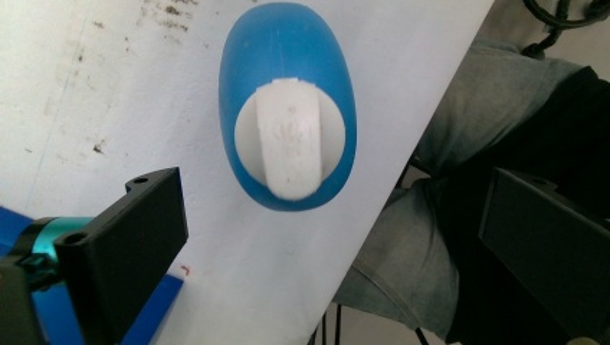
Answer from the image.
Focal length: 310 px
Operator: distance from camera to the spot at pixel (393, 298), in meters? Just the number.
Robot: 0.420
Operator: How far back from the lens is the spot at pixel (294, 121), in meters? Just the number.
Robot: 0.085
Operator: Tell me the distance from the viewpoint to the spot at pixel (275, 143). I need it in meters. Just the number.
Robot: 0.086
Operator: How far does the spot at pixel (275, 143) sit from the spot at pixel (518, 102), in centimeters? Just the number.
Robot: 40.4
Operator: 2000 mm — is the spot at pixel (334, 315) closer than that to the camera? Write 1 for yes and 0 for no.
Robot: 1
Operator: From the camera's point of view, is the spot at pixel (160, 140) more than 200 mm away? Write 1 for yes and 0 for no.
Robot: 1
